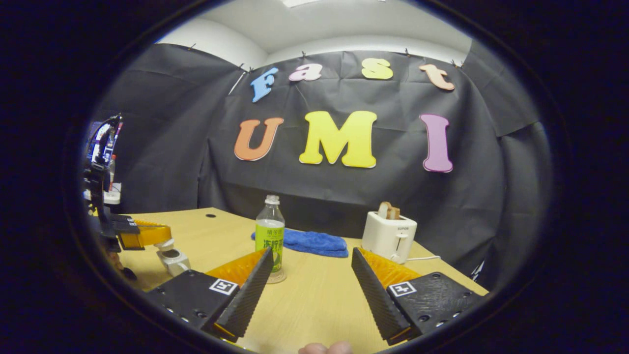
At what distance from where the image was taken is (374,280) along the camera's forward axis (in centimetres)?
7.9

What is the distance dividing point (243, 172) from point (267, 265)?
846 mm

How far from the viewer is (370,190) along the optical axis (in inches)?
24.52

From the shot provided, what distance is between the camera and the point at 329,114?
2.475ft

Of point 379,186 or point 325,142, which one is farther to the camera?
point 325,142

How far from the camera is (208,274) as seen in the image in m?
0.07

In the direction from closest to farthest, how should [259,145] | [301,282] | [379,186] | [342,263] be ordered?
[301,282], [342,263], [379,186], [259,145]

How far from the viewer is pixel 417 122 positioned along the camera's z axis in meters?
0.57

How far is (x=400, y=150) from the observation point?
1.939 ft

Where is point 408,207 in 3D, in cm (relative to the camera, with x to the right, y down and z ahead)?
(37.9, 12.1, 55.9)

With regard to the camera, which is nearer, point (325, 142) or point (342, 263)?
point (342, 263)

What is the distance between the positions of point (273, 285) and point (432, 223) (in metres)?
0.64

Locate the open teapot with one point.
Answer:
(173, 259)

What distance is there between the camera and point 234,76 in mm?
1119

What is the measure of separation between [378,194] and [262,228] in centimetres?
48.4

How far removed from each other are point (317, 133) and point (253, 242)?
622mm

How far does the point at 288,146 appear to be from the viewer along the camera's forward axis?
2.609 feet

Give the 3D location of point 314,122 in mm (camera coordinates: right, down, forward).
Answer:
(-10, -346, 770)
